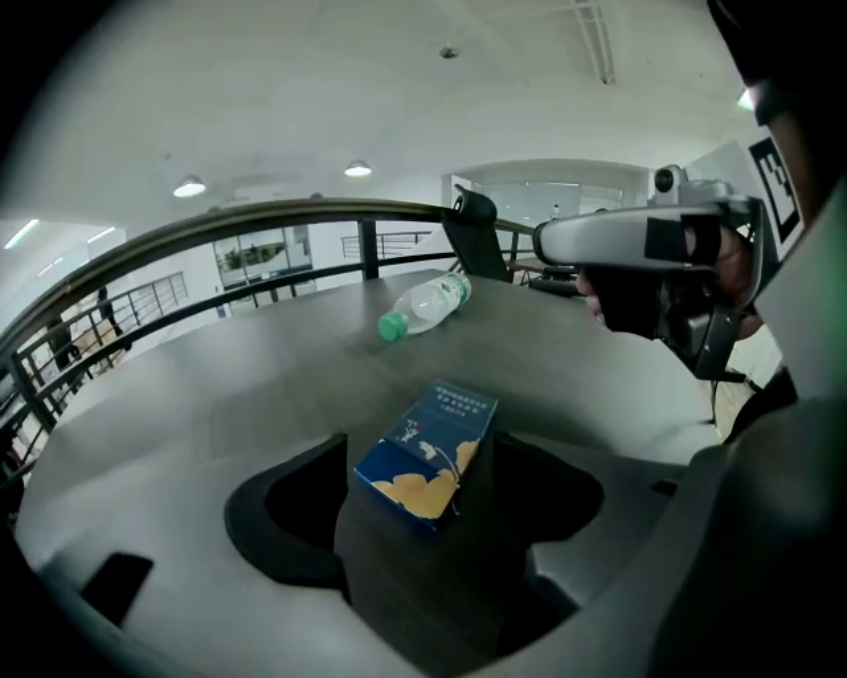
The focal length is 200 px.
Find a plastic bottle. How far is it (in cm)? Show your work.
Position in the image: (425, 305)
Opposite edges: (414, 286), (433, 326)
Span in the image = sqrt((433 - 414)^2 + (326 - 286)^2) = 44 px
Real span: about 6.3 cm
Depth = focal length * real span / span in the image = 200 * 6.3 / 44 = 28.6 cm
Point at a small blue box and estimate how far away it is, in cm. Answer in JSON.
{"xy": [418, 465], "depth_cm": 10.1}
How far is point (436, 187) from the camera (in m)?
3.904
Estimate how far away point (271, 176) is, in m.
3.645
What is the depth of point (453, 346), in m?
0.261
